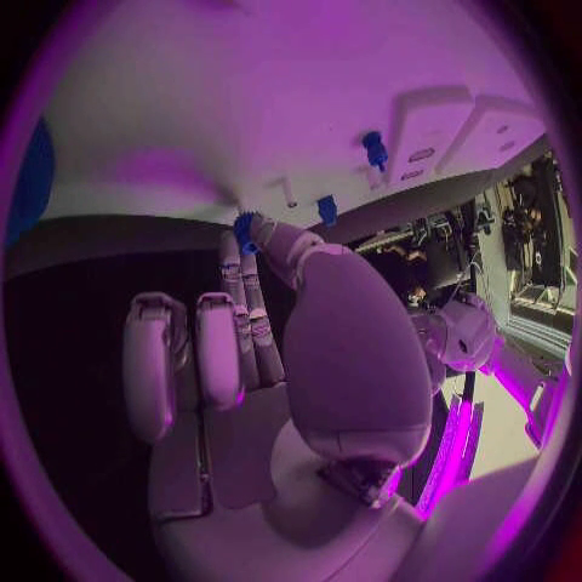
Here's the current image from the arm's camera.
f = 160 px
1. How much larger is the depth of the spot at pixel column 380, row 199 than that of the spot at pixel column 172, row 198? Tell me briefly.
4.8 inches farther.
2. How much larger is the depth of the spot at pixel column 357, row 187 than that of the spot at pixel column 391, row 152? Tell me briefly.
2.5 inches farther.
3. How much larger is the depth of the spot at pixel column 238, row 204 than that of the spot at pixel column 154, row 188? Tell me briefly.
2.4 inches farther.
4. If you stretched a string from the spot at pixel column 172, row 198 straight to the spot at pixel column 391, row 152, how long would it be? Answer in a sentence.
They're about 6.6 inches apart.
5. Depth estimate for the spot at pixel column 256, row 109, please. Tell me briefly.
2.2 inches or so.
